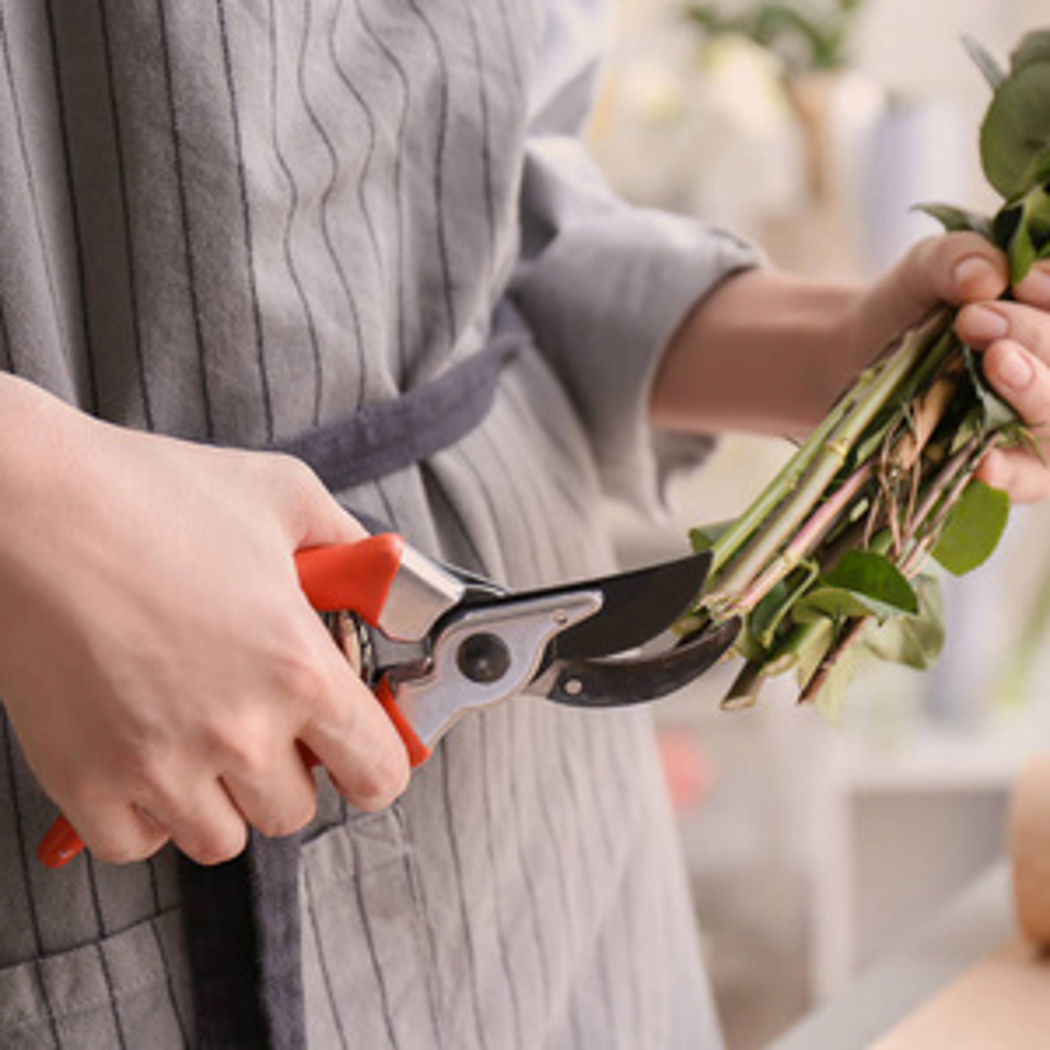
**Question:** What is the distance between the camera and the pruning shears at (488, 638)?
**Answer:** Roughly 77.1 cm.

